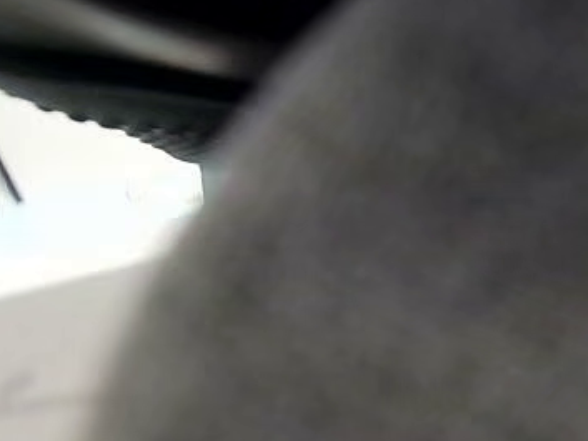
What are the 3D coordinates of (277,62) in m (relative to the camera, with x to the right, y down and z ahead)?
(-0.002, -0.020, 0.068)

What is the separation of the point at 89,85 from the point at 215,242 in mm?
28

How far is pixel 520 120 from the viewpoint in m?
0.06

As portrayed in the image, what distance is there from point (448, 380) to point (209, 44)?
1.93 inches

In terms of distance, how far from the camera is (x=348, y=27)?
0.06 m

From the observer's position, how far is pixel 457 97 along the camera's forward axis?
0.208 ft

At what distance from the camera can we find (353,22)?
0.06 meters

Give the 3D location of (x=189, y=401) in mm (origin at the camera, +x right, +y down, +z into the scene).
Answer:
(-14, 24, 70)

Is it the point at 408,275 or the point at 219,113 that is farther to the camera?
the point at 219,113

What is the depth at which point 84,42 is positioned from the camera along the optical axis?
71 mm

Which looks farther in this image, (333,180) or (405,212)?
(333,180)

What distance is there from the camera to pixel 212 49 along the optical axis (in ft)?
0.22

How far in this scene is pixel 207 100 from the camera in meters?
0.07

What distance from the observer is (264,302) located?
8.4cm

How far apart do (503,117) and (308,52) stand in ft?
0.09

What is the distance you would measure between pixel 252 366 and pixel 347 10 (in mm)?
50

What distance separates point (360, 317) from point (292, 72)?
35mm

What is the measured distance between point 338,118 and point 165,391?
0.04 meters

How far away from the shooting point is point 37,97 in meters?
0.07

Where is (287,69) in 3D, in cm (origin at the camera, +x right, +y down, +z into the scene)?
(-0.1, -1.9, 6.8)
